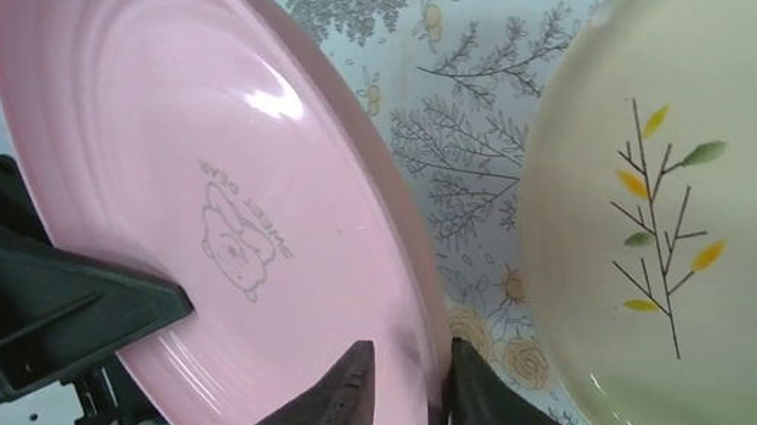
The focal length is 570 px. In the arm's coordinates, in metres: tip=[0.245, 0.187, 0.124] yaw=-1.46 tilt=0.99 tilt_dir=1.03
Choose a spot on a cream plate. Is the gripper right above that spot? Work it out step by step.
Cream plate: at (698, 187)
Spot straight below the gripper: (411, 351)
Error right in the picture ≈ 0.022 m
Error up in the picture ≈ 0.035 m
Picture right, in the arm's axes = (cos(yaw), sin(yaw)) = (cos(-1.46), sin(-1.46)) = (0.111, -0.994)
Picture up, in the arm's axes = (-sin(yaw), cos(yaw)) = (0.994, 0.111)
Move = error right × picture right + error up × picture up = 0.022 × (0.111, -0.994) + 0.035 × (0.994, 0.111) = (0.037, -0.018) m
Goal = tip + move = (0.245, 0.187) + (0.037, -0.018) = (0.282, 0.169) m
Distance to move = √(0.037² + (-0.018)²) = 0.041 m
Lined up (within 0.02 m)? 0.041 ≥ 0.02, so no
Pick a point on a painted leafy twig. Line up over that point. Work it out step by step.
Painted leafy twig: at (654, 279)
Spot straight below the gripper: (411, 351)
Error right in the picture ≈ 0.011 m
Error up in the picture ≈ 0.000 m
Picture right, in the arm's axes = (cos(yaw), sin(yaw)) = (cos(-1.46), sin(-1.46)) = (0.111, -0.994)
Picture up, in the arm's axes = (-sin(yaw), cos(yaw)) = (0.994, 0.111)
Move = error right × picture right + error up × picture up = 0.011 × (0.111, -0.994) + 0.000 × (0.994, 0.111) = (0.001, -0.011) m
Goal = tip + move = (0.245, 0.187) + (0.001, -0.011) = (0.246, 0.176) m
Distance to move = √(0.001² + (-0.011)²) = 0.011 m
Already lined up (within 0.02 m)? 0.011 < 0.02, so yes
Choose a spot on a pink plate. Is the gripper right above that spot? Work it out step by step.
Pink plate: at (197, 150)
Spot straight below the gripper: (411, 351)
Error right in the picture ≈ -0.077 m
Error up in the picture ≈ 0.047 m
Picture right, in the arm's axes = (cos(yaw), sin(yaw)) = (cos(-1.46), sin(-1.46)) = (0.111, -0.994)
Picture up, in the arm's axes = (-sin(yaw), cos(yaw)) = (0.994, 0.111)
Move = error right × picture right + error up × picture up = -0.077 × (0.111, -0.994) + 0.047 × (0.994, 0.111) = (0.038, 0.082) m
Goal = tip + move = (0.245, 0.187) + (0.038, 0.082) = (0.283, 0.269) m
Distance to move = √(0.038² + 0.082²) = 0.090 m
Lined up (within 0.02 m)? 0.090 ≥ 0.02, so no
